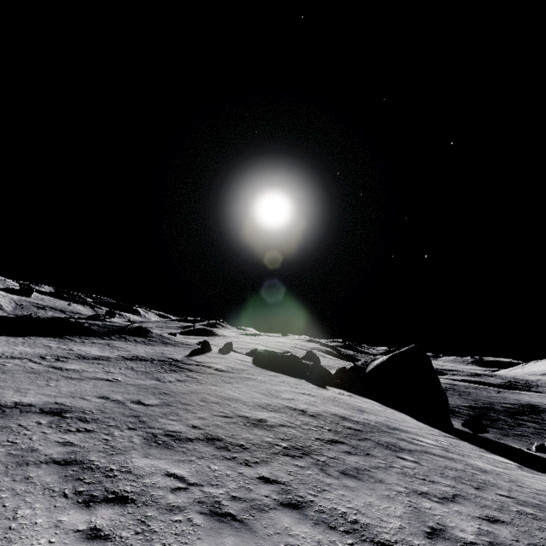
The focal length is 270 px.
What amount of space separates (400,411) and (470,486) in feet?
45.7

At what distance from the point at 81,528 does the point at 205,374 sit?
16.4 metres

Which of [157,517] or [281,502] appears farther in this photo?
[281,502]

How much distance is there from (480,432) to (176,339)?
3839cm

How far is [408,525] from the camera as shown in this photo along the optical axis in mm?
6305

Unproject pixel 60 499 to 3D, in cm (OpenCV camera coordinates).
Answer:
(-436, 464, 559)

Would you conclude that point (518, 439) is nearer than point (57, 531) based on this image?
No

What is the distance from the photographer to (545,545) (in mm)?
6277

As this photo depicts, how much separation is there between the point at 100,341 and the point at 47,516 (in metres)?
30.3

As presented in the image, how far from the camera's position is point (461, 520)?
679 centimetres

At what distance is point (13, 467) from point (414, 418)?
72.7 ft

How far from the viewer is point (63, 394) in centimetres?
1219

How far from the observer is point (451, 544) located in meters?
5.87

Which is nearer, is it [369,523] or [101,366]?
[369,523]

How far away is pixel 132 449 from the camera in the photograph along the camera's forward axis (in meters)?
8.14

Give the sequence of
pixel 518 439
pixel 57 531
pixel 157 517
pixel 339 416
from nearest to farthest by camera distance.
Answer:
pixel 57 531, pixel 157 517, pixel 339 416, pixel 518 439

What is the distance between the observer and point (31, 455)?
7012 mm

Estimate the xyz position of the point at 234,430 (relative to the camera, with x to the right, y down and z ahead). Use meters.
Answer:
(-1.53, 6.20, 10.75)

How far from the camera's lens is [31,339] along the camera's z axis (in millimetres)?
26781

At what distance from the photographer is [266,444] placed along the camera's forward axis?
385 inches

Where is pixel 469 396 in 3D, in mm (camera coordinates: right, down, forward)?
(40518, 25400, 56250)

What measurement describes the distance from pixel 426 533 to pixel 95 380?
1624cm

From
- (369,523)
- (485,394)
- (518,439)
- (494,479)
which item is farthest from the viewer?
(485,394)
